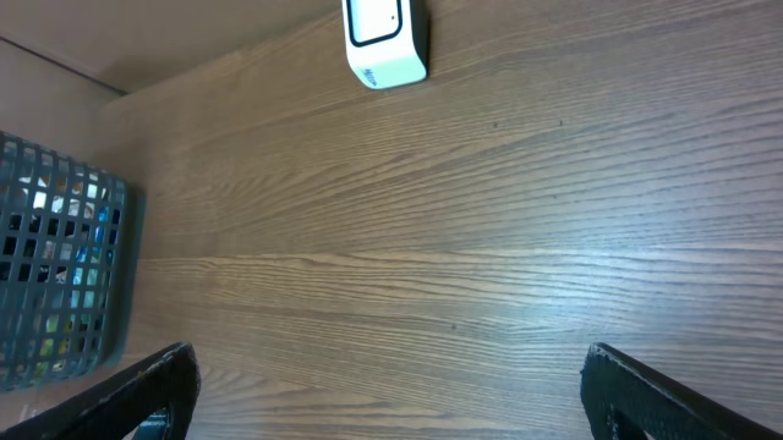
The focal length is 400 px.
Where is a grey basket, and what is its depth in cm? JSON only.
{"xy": [64, 197], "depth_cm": 62.0}
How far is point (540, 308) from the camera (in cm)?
37.3
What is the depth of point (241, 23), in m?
0.664
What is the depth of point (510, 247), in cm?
39.8
